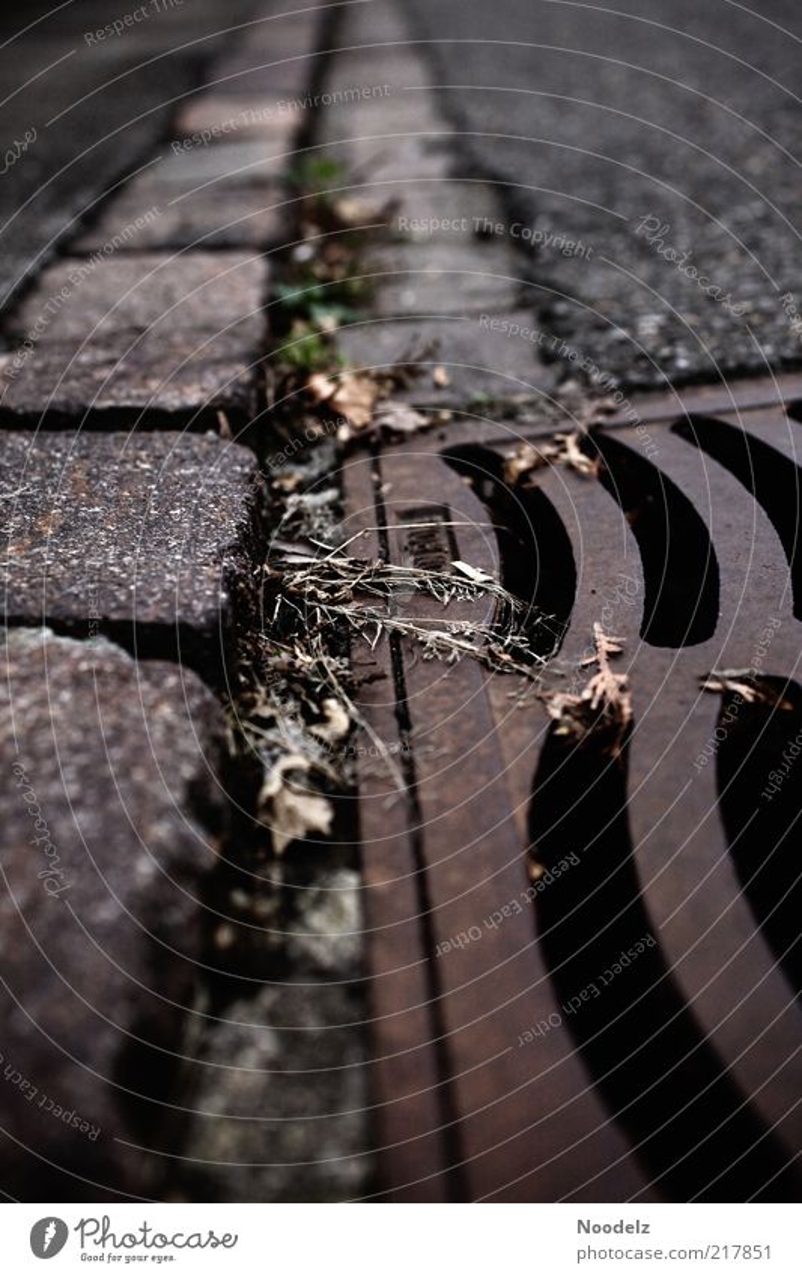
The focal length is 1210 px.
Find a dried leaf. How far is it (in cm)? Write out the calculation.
Pixel: (292, 803)
Opposite edges: (282, 757), (301, 837)
Size in the image = sqrt((301 - 282)^2 + (837 - 757)^2) = 82 px
Actual size ≈ 2.9 cm
Depth = focal length * actual size / size in the image = 1210 * 2.9 / 82 = 42.8 cm
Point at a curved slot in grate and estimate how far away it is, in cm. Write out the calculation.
Pixel: (634, 988)
Opposite edges: (543, 749), (724, 1201)
Size in the image = sqrt((724 - 543)^2 + (1201 - 749)^2) = 487 px
Actual size ≈ 15.3 cm
Depth = focal length * actual size / size in the image = 1210 * 15.3 / 487 = 38.0 cm
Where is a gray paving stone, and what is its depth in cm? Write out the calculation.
Pixel: (282, 1100)
Opposite edges: (256, 1201), (312, 984)
Size in the image = sqrt((312 - 256)^2 + (1201 - 984)^2) = 224 px
Actual size ≈ 6.6 cm
Depth = focal length * actual size / size in the image = 1210 * 6.6 / 224 = 35.7 cm
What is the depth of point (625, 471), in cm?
58.7
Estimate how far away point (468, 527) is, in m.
0.54
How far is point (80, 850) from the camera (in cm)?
37.9
